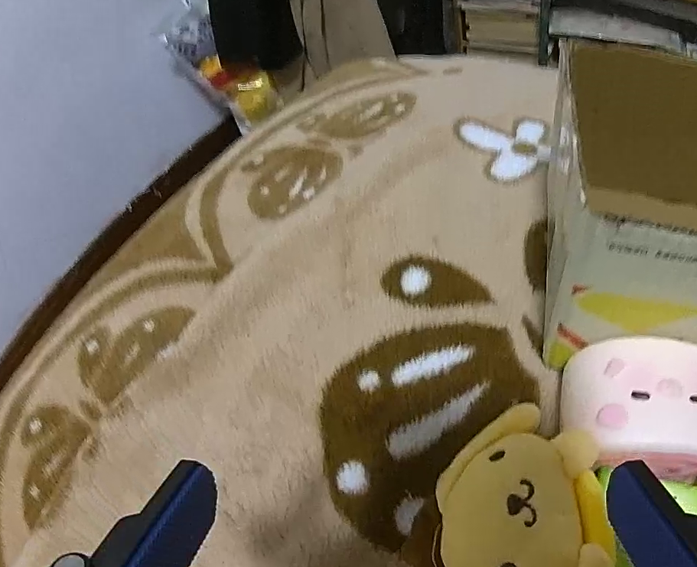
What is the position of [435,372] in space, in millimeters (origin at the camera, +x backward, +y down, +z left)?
(-232, 44, -44)

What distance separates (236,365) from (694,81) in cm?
31.0

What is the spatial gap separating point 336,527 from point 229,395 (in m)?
0.096

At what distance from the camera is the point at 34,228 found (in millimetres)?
904

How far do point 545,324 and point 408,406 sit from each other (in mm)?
79

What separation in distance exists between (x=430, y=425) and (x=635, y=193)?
208 mm

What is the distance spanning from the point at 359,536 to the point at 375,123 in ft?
1.125

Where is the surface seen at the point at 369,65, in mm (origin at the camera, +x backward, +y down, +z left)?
(-537, -268, -18)

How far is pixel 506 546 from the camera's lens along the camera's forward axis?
0.432 ft

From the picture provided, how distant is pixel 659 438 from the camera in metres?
0.144

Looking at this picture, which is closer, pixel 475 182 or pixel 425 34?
pixel 475 182

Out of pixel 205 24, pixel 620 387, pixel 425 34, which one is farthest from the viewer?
pixel 425 34

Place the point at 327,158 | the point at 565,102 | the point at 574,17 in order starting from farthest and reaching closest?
the point at 574,17, the point at 327,158, the point at 565,102

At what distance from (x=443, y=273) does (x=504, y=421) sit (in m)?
0.107

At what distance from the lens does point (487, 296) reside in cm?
25.0

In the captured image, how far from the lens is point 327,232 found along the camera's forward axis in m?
0.303

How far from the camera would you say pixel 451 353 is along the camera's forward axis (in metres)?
0.236

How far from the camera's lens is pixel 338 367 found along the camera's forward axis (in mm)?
247

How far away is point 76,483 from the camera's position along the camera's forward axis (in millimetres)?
228

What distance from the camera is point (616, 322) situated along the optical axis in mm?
174

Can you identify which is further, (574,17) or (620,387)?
(574,17)

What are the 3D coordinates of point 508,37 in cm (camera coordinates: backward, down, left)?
(-89.8, -55.4, -33.0)

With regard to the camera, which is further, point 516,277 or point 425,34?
point 425,34
